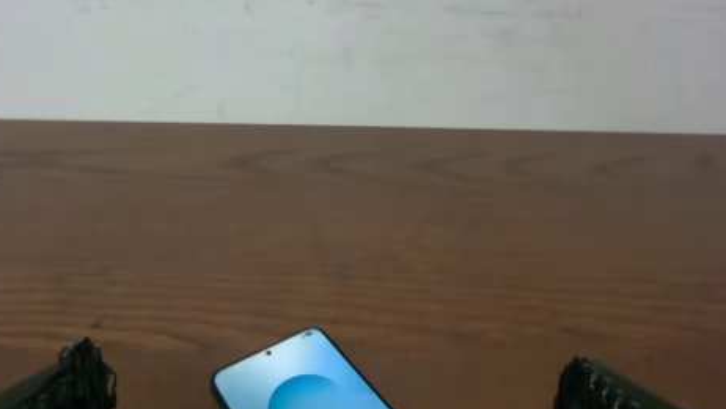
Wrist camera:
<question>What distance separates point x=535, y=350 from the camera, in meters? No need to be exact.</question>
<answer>0.34m</answer>
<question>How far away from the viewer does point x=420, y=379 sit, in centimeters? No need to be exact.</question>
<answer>31cm</answer>
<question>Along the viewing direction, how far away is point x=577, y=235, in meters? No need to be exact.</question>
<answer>0.46m</answer>
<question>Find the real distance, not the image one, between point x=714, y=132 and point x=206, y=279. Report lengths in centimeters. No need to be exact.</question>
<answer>69cm</answer>
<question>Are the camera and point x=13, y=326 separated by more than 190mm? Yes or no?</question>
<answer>Yes</answer>
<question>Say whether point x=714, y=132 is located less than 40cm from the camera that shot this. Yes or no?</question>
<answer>No</answer>
